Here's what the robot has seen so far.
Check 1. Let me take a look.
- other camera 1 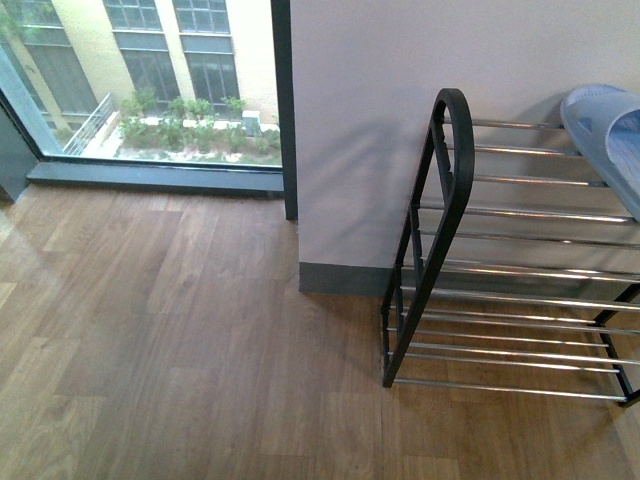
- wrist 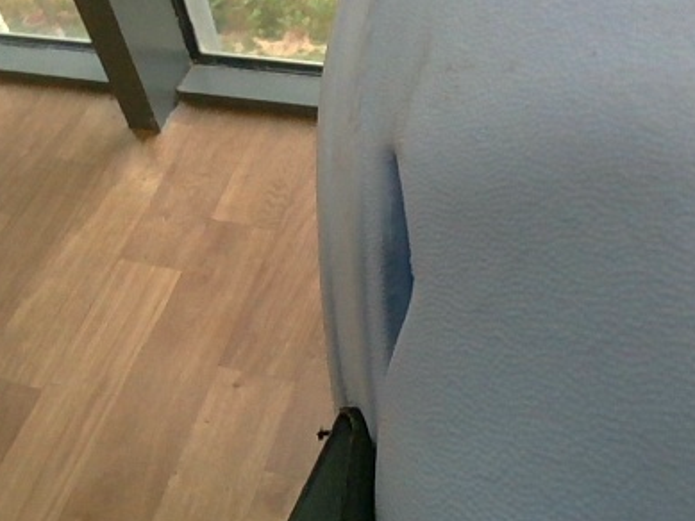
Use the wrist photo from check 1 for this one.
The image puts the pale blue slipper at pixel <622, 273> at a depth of 0.068 metres.
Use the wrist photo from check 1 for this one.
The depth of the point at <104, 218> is 1.113 metres.
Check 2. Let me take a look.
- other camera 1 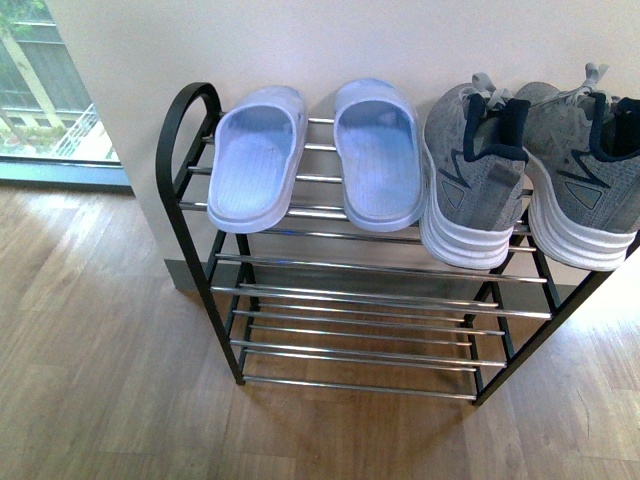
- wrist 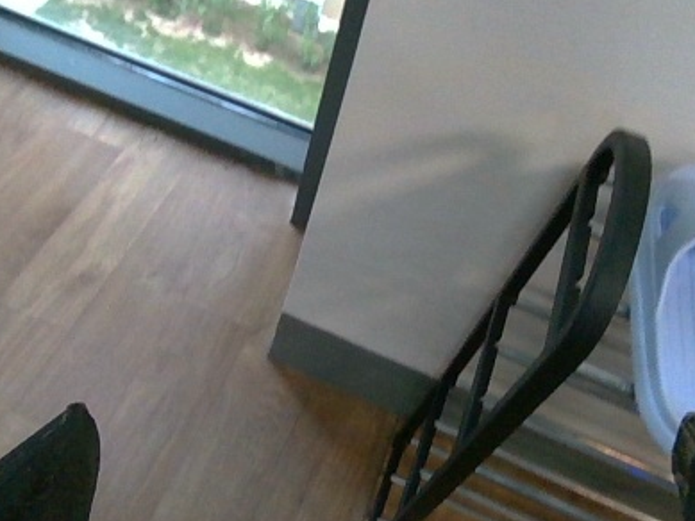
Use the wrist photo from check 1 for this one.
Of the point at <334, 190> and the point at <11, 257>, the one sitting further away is the point at <11, 257>.
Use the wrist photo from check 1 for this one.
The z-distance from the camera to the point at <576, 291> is 0.068 metres.
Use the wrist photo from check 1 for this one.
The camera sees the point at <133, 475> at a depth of 0.838 metres.
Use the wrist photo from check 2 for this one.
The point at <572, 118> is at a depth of 0.520 metres.
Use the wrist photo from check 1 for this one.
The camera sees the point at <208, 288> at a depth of 1.010 metres.
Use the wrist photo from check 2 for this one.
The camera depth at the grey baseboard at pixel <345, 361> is 0.873 metres.
